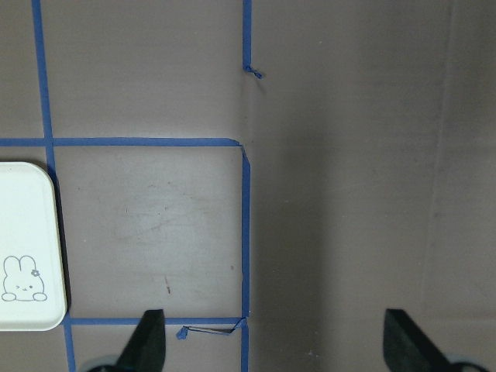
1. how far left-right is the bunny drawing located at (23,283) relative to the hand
0.312 metres to the left
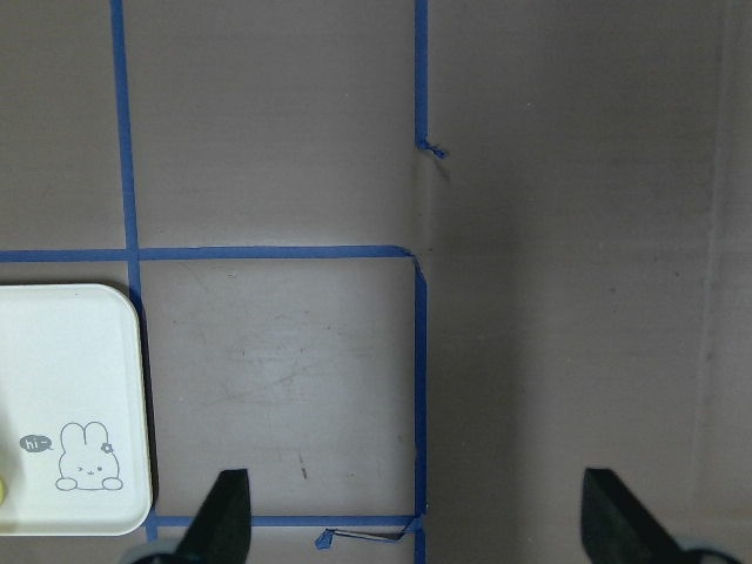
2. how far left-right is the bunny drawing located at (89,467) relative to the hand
0.269 metres to the left
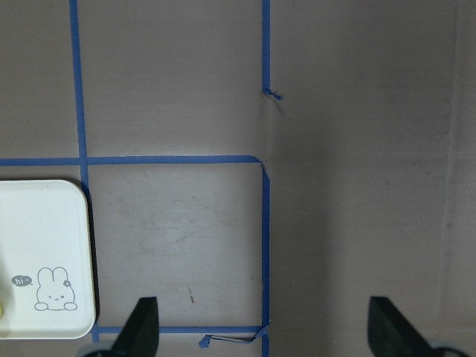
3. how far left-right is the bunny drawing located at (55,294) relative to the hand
0.271 metres to the left
